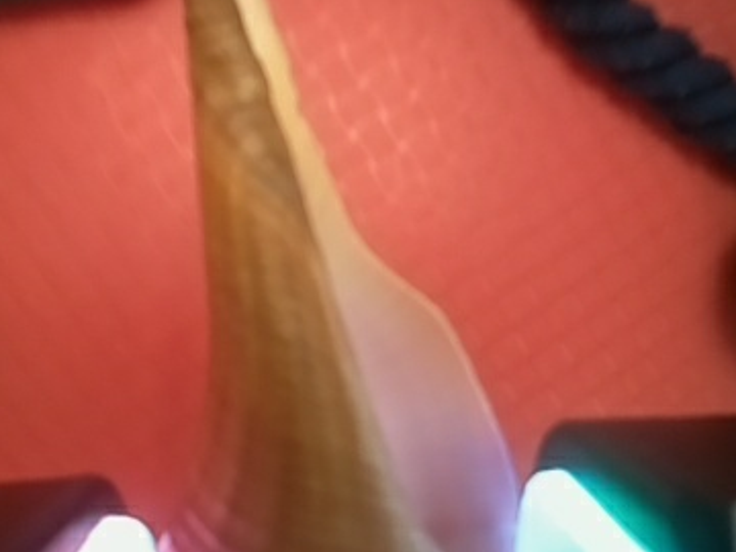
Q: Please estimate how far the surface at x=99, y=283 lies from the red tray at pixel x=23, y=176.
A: 2.8 cm.
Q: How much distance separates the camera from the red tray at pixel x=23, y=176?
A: 14.0 cm.
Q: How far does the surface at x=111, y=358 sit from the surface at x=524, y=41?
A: 11.7 cm.
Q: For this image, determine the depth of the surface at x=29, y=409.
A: 14.5 cm.
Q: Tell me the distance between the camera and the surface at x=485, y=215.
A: 15.5 cm.
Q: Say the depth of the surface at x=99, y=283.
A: 14.5 cm.
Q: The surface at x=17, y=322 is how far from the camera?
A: 14.3 cm.
